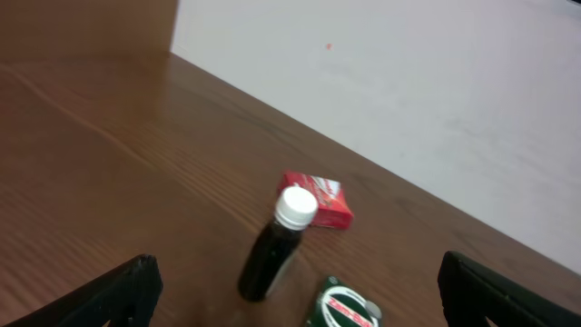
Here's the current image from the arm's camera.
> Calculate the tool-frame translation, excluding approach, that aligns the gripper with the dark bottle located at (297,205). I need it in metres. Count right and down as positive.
(0.004, 0.053)
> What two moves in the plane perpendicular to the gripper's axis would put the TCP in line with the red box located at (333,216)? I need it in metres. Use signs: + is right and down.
(0.052, 0.153)
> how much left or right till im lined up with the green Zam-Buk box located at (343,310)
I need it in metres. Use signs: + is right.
0.046
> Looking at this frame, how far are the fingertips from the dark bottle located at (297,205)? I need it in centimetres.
12.5
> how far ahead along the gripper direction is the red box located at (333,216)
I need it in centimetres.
23.8
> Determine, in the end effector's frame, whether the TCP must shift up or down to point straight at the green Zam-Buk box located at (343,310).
down
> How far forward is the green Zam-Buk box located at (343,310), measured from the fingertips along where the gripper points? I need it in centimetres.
10.8
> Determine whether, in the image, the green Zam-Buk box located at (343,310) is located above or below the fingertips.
below
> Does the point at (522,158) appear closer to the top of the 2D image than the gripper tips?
yes
